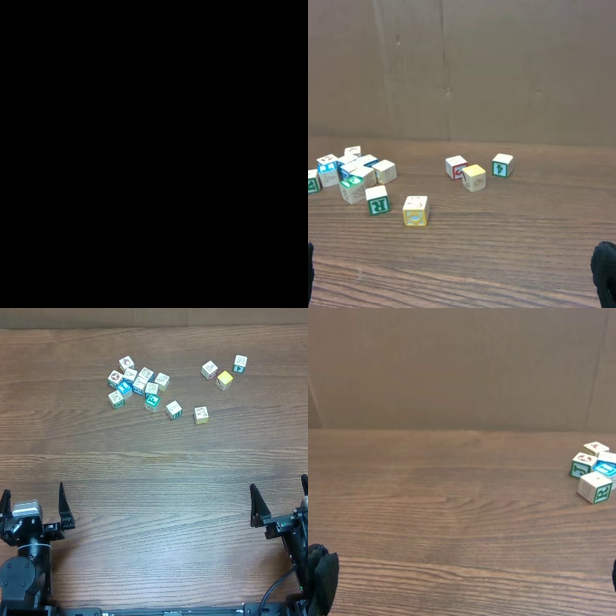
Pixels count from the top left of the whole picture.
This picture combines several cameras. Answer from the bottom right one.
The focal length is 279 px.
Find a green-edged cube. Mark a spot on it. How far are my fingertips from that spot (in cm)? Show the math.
Where the fingertips would meet: at (462, 560), depth ≈ 9.5 cm
Green-edged cube: at (595, 487), depth ≈ 37.1 cm
Ahead = object depth − fingertip depth = 37.1 − 9.5 = 27.6 cm
Right of the fingertips ≈ 17.6 cm
Down from the fingertips ≈ -0.1 cm
Total distance = √(ahead² + right² + down²) = √(27.6² + 17.6² + (-0.1)²) = 32.7 cm
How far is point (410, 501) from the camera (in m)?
0.41
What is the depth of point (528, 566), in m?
0.30
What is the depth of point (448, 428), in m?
0.66
